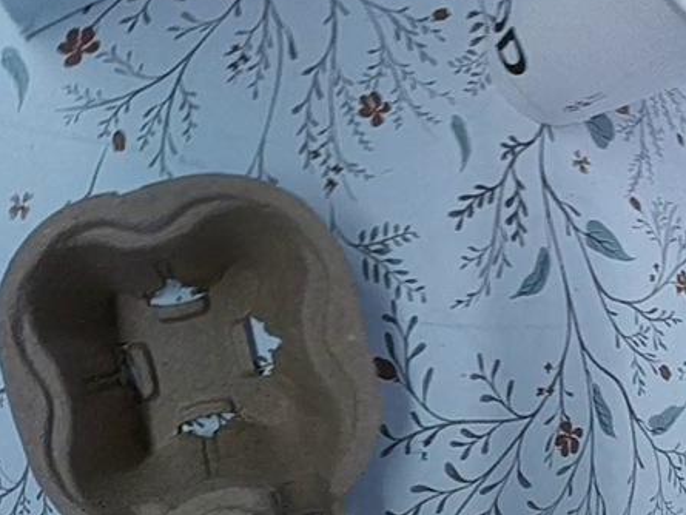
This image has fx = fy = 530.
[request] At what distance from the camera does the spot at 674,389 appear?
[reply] about 9 in
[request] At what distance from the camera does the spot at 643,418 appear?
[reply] about 9 in
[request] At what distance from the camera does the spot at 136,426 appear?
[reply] about 7 in
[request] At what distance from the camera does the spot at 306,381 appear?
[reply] about 6 in
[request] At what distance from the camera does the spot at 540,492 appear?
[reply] about 8 in
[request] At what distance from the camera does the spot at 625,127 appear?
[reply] about 9 in
